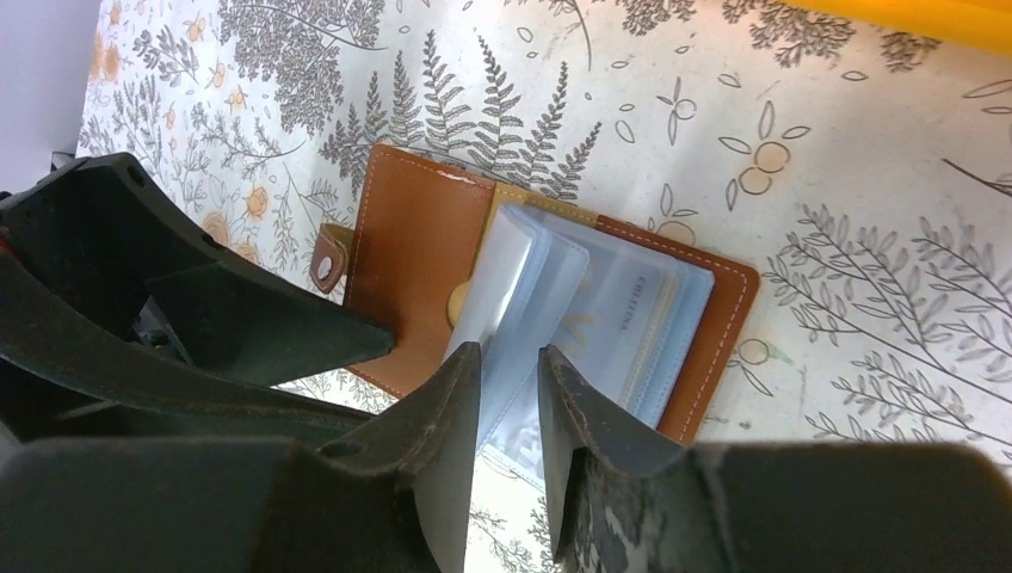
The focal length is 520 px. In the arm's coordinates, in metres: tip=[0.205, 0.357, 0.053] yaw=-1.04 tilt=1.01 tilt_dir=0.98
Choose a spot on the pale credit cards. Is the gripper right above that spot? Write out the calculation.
Pale credit cards: at (623, 321)
Going straight down, the gripper lands at: (508, 355)
Gap right in the image ≈ 0.027 m
Gap up in the image ≈ 0.010 m
Image right, in the arm's axes = (cos(yaw), sin(yaw)) = (cos(-1.04), sin(-1.04)) = (0.506, -0.862)
Image up, in the arm's axes = (-sin(yaw), cos(yaw)) = (0.862, 0.506)
Move = gap right × image right + gap up × image up = 0.027 × (0.506, -0.862) + 0.010 × (0.862, 0.506) = (0.022, -0.018) m
Goal = tip + move = (0.205, 0.357) + (0.022, -0.018) = (0.227, 0.339) m
Length of the move = √(0.022² + (-0.018)²) = 0.028 m
Lined up (within 0.02 m)? 0.028 ≥ 0.02, so no
